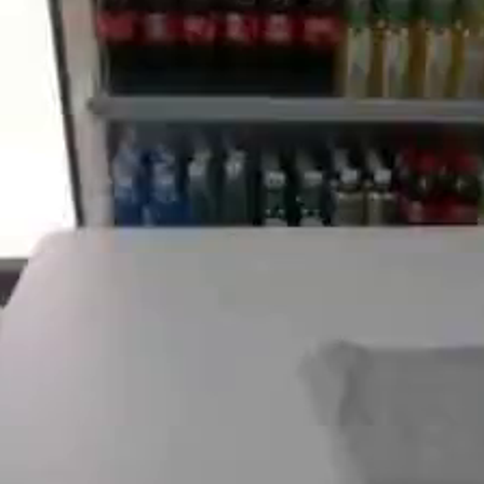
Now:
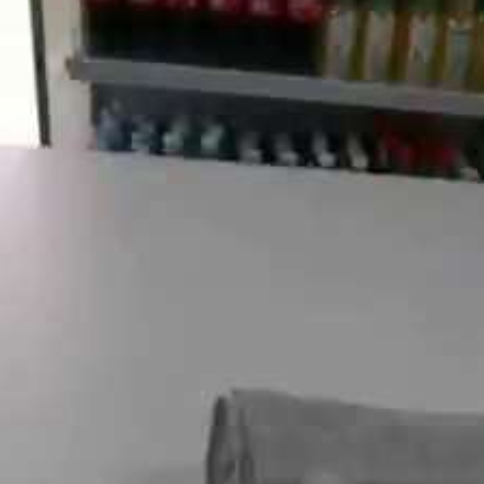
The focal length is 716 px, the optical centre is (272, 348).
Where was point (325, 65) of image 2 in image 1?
[343, 85]
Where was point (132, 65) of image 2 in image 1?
[151, 101]
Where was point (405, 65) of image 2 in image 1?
[422, 79]
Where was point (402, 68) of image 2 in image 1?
[420, 81]
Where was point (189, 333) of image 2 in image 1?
[341, 441]
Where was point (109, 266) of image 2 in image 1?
[239, 369]
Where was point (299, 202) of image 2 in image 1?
[387, 270]
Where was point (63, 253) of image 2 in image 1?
[191, 357]
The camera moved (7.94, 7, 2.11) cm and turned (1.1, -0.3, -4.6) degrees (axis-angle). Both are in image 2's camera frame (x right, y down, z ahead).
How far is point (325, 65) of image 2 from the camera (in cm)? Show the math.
In image 1: (343, 85)
Lens distortion: small
Without the rotation = (343, 85) rotated by (-1.1, 0.3, 4.6) degrees = (366, 107)
Disparity in y = 107 − 65 = 42 px
Pixels from centre = 107 − 348 = -241 px
Depth = (focal length × move down − pixels from centre × move ahead) / disparity = (716 × 7 − (-241) × 2.11) / 42 = (5012 − (-508.51)) / 42 = 5520.51 / 42 = 131.4 cm
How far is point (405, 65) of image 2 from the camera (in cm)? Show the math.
In image 1: (422, 79)
Lens distortion: small
Without the rotation = (422, 79) rotated by (-1.1, 0.3, 4.6) degrees = (445, 107)
Disparity in y = 107 − 65 = 42 px
Pixels from centre = 107 − 348 = -241 px
Depth = (focal length × move down − pixels from centre × move ahead) / disparity = (716 × 7 − (-241) × 2.11) / 42 = (5012 − (-508.51)) / 42 = 5520.51 / 42 = 131.4 cm
